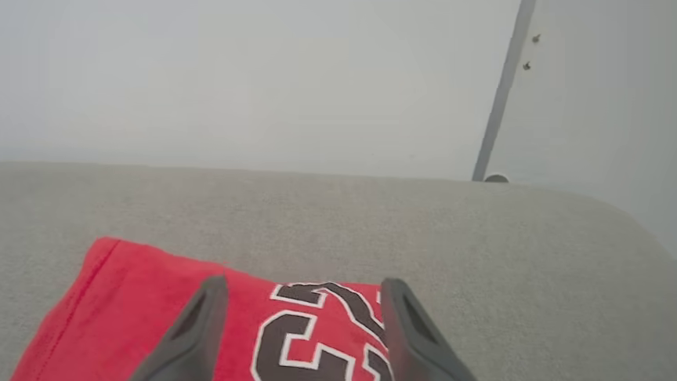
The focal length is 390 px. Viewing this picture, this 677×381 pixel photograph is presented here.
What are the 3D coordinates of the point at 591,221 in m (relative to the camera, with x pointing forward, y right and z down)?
(0.417, 0.254, 0.032)

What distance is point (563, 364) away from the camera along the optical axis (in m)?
0.26

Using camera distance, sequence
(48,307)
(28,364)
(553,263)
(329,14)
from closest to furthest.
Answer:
(28,364), (48,307), (553,263), (329,14)

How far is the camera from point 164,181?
42.8 centimetres

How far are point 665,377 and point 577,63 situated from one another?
1.603 ft

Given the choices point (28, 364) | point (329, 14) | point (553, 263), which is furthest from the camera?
point (329, 14)

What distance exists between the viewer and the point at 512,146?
0.68 metres

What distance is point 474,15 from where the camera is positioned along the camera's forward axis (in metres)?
0.53

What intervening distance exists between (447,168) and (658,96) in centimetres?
32.2

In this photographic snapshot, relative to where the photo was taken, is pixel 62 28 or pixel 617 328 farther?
pixel 62 28

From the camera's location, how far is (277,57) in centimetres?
56.5

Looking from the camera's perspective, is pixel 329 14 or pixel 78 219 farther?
pixel 329 14

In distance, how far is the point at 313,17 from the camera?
537mm

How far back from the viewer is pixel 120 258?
248 mm

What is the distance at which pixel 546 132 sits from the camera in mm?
665

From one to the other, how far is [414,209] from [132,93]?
0.48 m

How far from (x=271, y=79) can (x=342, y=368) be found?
482 millimetres

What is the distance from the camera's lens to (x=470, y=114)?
1.980ft

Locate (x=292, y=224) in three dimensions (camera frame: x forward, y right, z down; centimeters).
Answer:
(36.0, -4.3, 3.2)

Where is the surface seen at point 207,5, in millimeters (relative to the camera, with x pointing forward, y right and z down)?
(530, -179, -251)

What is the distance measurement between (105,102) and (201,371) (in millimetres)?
656

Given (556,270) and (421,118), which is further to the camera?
(421,118)

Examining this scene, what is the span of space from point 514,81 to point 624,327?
0.43 meters
